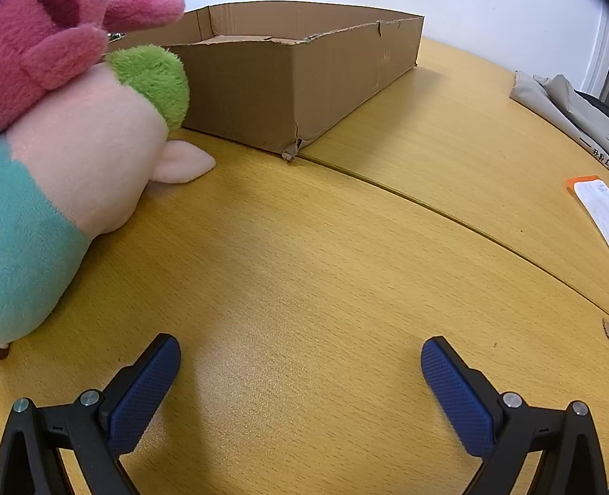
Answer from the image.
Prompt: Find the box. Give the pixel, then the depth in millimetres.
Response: (297, 70), 141 mm

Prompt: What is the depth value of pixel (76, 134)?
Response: 87 mm

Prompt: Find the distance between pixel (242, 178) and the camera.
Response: 177 mm

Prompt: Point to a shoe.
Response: Shoe not found

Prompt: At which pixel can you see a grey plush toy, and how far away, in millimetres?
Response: Not in view

